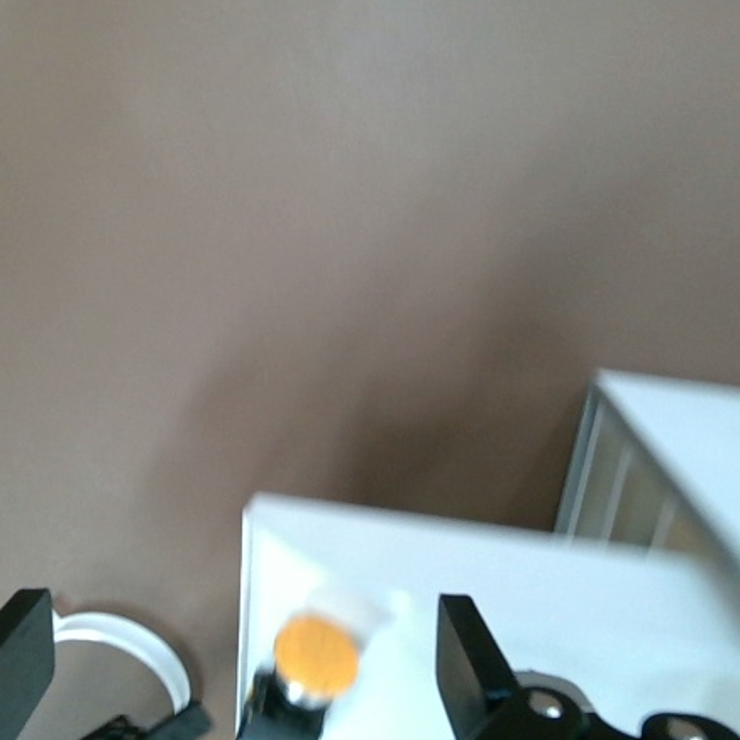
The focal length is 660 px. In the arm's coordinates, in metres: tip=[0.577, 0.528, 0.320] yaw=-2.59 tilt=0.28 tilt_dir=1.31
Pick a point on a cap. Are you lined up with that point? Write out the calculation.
Cap: at (320, 654)
Where the gripper would land: (365, 319)
Gap right in the image ≈ 0.002 m
Gap up in the image ≈ -0.100 m
Image right, in the arm's axes = (cos(yaw), sin(yaw)) = (cos(-2.59), sin(-2.59)) = (-0.852, -0.524)
Image up, in the arm's axes = (-sin(yaw), cos(yaw)) = (0.524, -0.852)
Move = gap right × image right + gap up × image up = 0.002 × (-0.852, -0.524) + (-0.100) × (0.524, -0.852) = (-0.054, 0.084) m
New position = tip + move = (0.577, 0.528) + (-0.054, 0.084) = (0.523, 0.612) m
Distance to move = √((-0.054)² + 0.084²) = 0.100 m
Lined up (within 0.02 m)? 0.100 ≥ 0.02, so no
